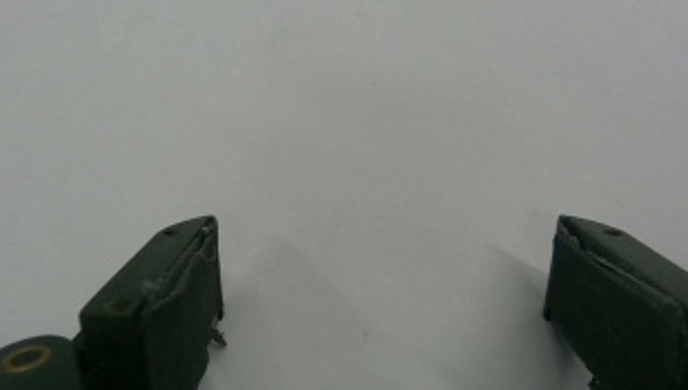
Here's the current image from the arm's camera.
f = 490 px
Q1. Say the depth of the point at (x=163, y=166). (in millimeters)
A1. 129mm

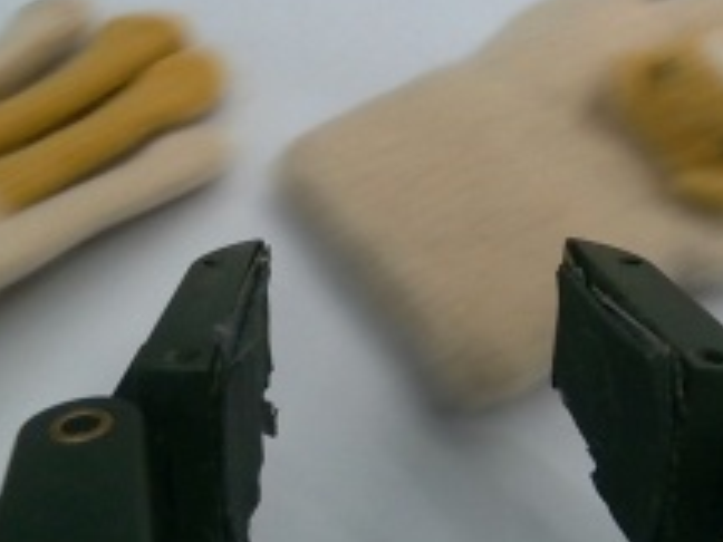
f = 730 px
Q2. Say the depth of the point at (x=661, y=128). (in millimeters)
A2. 151mm

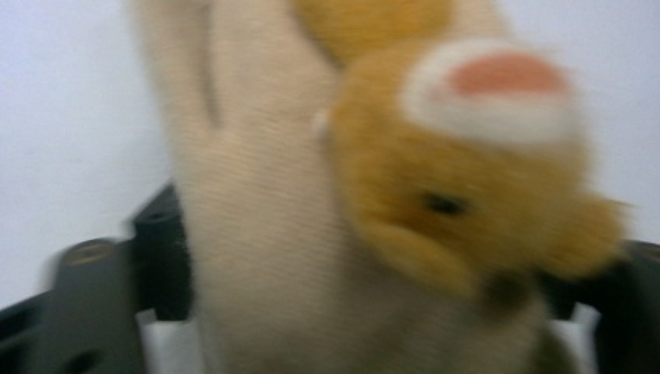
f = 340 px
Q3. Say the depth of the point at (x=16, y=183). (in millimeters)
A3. 108mm

